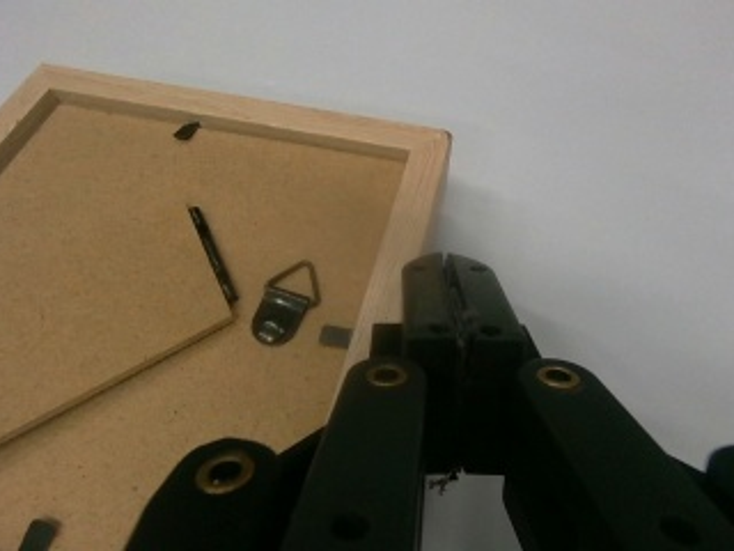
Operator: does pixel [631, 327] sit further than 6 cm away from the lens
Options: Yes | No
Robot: Yes
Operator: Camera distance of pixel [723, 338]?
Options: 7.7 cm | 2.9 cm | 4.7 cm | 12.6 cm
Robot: 12.6 cm
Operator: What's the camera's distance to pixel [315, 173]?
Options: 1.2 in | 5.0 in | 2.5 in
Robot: 5.0 in
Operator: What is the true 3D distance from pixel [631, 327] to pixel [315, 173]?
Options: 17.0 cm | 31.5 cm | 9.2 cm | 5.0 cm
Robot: 9.2 cm
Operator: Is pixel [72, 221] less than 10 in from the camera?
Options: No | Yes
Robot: Yes
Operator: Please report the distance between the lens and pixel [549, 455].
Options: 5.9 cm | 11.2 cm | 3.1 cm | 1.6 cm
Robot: 5.9 cm
